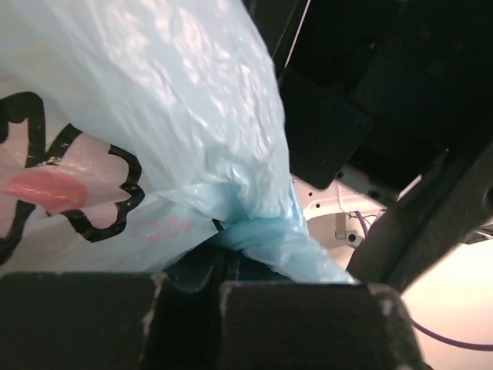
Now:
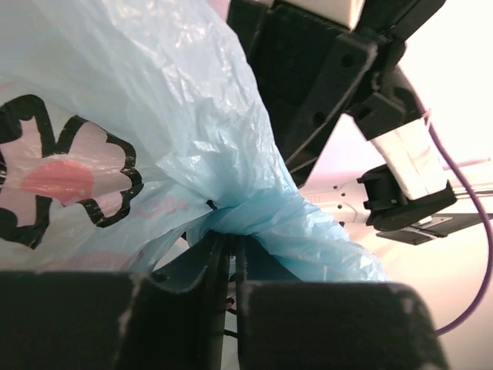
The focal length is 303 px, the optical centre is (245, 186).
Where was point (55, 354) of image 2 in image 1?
on the gripper
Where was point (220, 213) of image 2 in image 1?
moved
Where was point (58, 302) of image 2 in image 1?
on the gripper
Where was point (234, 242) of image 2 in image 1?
on the gripper
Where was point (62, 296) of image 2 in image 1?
on the gripper
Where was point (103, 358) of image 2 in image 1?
on the gripper
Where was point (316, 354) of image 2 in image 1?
on the gripper
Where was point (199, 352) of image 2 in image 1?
on the gripper
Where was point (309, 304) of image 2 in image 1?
on the gripper
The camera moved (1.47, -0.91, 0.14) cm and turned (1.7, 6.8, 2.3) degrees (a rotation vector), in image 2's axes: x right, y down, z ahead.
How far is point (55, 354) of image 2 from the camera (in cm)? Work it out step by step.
In image 1: it moves with the camera, so can't triangulate
Estimated depth ≈ 2.9 cm
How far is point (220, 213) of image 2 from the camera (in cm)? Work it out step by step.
In image 1: it moved, so can't triangulate
Estimated depth ≈ 13.6 cm
